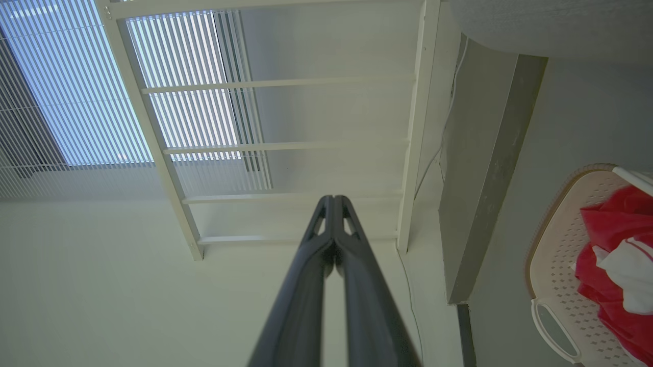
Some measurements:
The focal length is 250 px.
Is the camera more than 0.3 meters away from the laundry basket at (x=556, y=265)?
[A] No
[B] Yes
[B]

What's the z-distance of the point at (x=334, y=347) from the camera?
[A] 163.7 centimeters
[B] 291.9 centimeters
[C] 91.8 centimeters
[C]

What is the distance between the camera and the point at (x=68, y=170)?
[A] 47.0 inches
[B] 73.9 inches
[A]

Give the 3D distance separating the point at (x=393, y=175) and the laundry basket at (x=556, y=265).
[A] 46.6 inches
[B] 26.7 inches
[B]

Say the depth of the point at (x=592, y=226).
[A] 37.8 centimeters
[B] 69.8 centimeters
[A]

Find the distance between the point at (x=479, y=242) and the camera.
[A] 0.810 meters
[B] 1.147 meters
[A]

